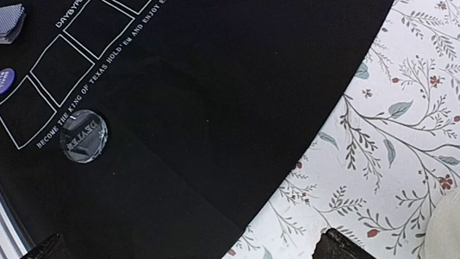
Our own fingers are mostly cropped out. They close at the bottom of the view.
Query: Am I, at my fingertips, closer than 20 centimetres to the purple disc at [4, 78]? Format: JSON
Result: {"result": false}
